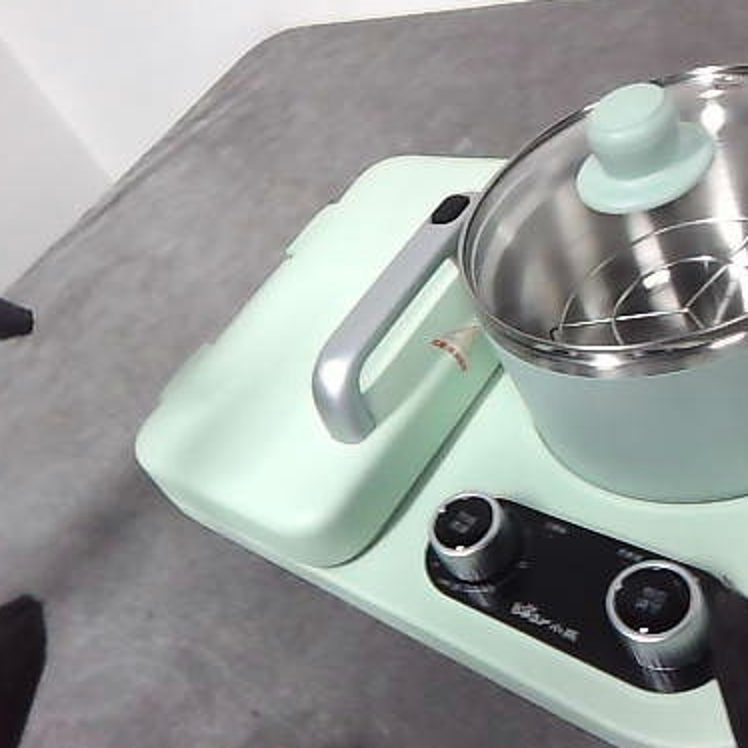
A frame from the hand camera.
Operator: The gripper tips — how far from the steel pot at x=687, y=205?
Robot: 24.6 cm
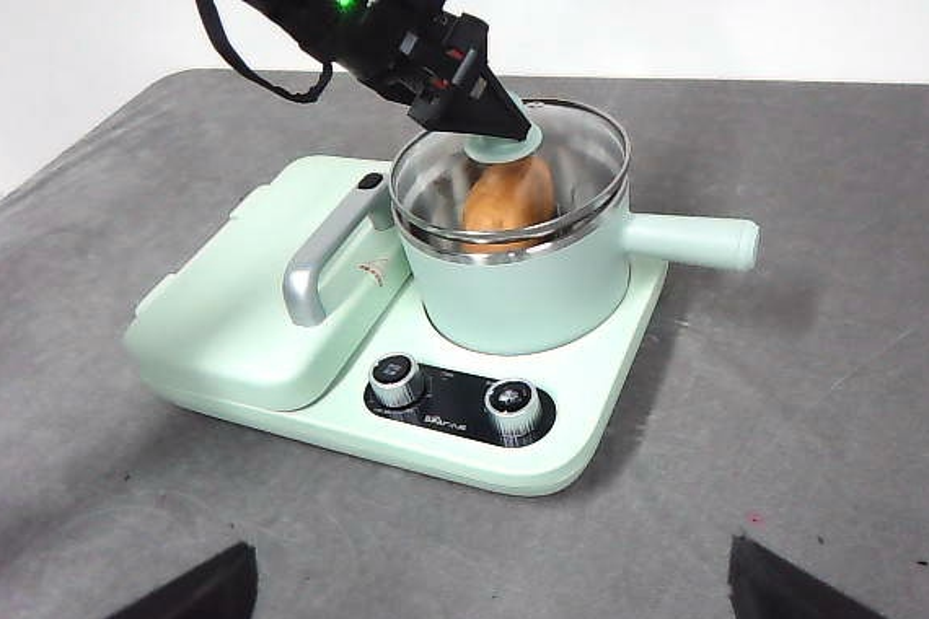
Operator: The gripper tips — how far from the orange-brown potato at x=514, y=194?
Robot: 37.5 cm
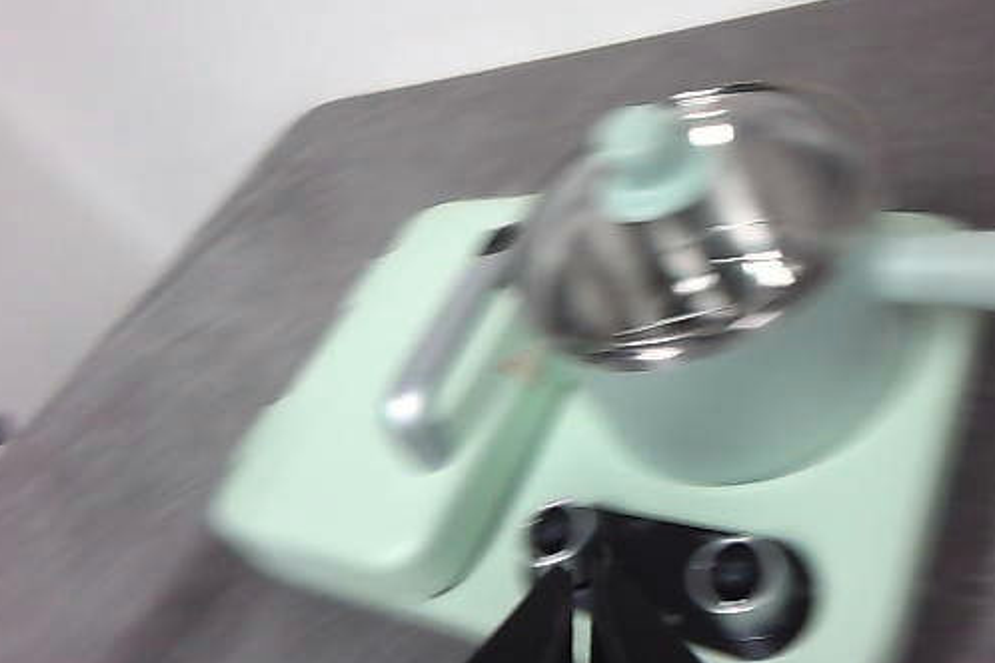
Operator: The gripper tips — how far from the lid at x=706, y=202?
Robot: 25.5 cm
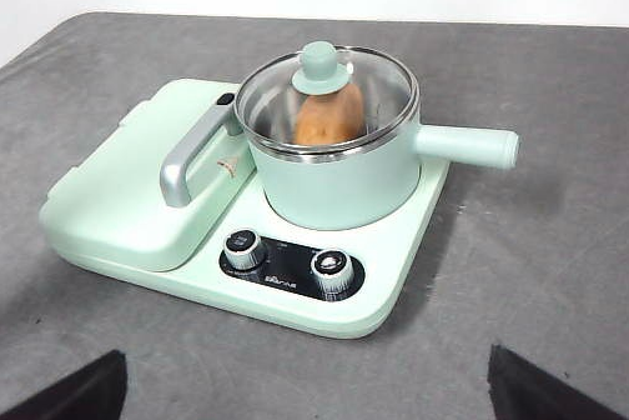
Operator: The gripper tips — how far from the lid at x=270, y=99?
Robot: 40.7 cm
